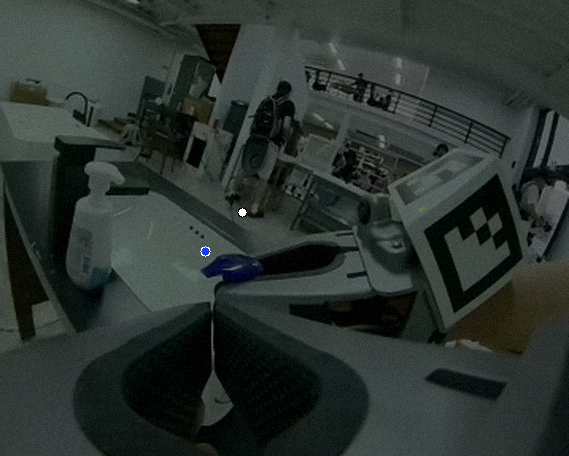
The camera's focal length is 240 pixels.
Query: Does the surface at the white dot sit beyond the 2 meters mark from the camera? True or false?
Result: true
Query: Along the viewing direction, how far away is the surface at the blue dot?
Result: 0.59 meters
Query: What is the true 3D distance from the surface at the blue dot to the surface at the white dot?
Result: 2.48 meters
